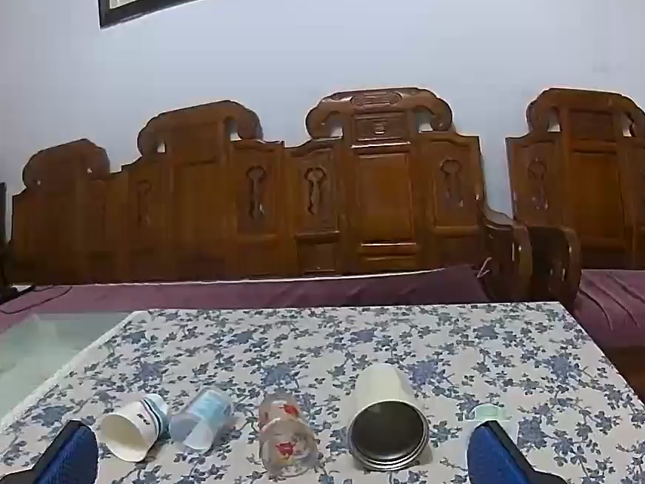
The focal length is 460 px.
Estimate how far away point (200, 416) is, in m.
0.539
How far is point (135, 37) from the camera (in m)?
1.640
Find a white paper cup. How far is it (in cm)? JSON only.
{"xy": [129, 430], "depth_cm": 52.7}
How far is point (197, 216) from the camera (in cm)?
173.2
